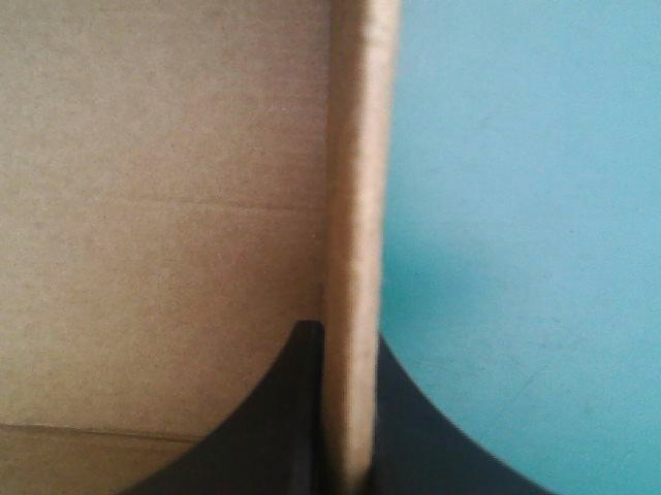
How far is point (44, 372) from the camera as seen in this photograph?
0.174 meters

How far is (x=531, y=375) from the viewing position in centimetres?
17.5

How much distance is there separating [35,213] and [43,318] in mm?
35

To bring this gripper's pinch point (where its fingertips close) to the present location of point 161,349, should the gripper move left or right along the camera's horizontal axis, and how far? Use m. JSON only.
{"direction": "left", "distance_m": 0.057}

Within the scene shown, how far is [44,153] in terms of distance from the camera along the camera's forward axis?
16.7 cm

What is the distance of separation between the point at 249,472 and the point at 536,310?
5.34 inches

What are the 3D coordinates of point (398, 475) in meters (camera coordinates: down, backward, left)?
(0.031, -0.063, -0.008)

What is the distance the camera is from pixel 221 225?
165mm

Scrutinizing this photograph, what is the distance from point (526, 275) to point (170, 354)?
12.1cm

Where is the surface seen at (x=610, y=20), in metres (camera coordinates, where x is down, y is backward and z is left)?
(-0.064, -0.162, -0.089)

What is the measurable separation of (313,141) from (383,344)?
0.074 meters

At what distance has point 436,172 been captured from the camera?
6.65 inches

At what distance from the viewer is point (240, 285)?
0.166 m

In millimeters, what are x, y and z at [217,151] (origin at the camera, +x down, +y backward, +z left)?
(-23, -162, 35)

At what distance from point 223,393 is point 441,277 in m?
0.082

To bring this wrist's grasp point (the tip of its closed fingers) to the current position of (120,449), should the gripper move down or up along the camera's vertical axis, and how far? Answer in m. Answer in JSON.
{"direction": "down", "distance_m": 0.043}

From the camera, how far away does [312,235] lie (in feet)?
0.522

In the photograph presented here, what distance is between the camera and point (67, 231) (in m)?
0.169

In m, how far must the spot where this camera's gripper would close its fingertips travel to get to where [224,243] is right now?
0.061

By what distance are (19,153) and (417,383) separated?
0.153 metres

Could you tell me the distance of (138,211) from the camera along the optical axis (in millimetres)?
166

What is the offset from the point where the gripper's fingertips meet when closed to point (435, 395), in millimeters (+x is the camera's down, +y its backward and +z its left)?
(27, -55, -35)
